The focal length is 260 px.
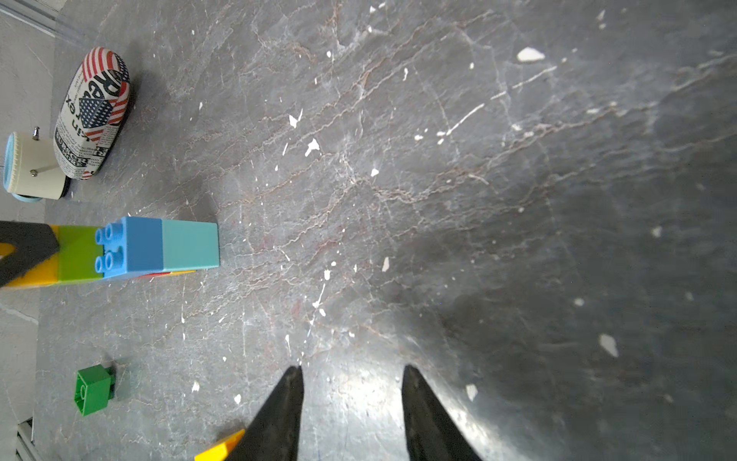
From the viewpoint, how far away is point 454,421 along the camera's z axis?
11.1 cm

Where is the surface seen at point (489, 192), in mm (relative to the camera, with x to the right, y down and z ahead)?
(57, -15, 109)

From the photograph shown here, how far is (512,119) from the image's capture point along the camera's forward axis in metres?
0.10

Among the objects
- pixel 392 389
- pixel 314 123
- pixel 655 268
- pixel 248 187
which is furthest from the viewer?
pixel 248 187

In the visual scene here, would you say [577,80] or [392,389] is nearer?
[577,80]

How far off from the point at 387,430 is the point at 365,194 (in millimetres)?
109

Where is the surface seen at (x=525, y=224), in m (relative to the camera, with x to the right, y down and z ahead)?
(0.067, -0.002, 0.102)

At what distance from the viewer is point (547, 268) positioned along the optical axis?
0.10 m

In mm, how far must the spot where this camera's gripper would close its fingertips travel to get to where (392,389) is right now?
40

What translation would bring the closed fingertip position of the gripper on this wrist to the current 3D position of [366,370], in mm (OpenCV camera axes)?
(5, 16, 37)

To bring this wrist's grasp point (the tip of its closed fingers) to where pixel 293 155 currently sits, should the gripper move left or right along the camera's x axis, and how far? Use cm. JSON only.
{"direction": "left", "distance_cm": 4.0}

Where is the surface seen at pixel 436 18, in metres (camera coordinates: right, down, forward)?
(0.039, -0.094, 0.123)

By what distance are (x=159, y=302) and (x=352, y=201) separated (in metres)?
0.22

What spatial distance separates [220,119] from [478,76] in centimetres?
18.5

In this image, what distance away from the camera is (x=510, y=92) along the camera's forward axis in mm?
106

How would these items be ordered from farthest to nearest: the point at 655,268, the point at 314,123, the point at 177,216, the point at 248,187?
the point at 177,216, the point at 248,187, the point at 314,123, the point at 655,268

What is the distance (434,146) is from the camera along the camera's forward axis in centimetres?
12.1

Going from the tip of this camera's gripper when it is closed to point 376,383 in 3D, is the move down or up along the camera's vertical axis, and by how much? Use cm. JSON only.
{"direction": "down", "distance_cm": 2.1}

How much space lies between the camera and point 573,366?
3.64 inches

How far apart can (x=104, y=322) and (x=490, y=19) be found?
1.421 feet

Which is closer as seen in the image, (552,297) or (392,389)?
(552,297)

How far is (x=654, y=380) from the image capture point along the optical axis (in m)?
0.08

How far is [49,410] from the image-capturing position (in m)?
0.38

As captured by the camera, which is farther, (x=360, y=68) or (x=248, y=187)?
(x=248, y=187)

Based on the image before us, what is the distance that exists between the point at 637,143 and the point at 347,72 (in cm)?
12.9

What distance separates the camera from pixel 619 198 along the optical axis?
0.09 meters
